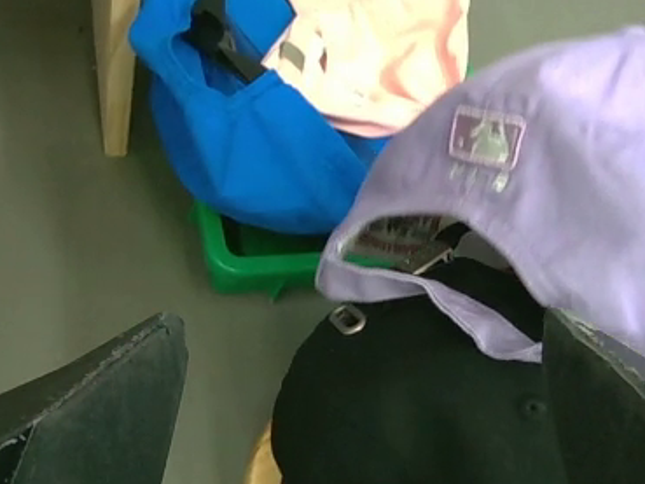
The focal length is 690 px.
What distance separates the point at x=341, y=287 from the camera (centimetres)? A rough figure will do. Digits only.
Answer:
27
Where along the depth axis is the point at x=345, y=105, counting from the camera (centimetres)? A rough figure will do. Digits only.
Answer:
49
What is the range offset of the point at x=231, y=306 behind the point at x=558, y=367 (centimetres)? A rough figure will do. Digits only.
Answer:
32
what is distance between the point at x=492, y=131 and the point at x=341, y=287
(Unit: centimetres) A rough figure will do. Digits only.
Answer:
9
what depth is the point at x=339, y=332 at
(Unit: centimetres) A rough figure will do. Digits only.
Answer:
26
